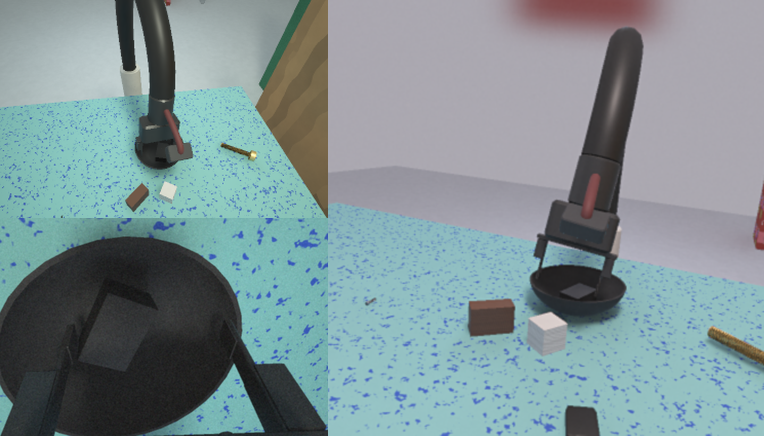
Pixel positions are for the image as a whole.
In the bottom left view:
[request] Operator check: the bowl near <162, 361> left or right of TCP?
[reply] Right!
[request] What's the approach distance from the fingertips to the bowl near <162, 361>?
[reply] Roughly 0.7 in.
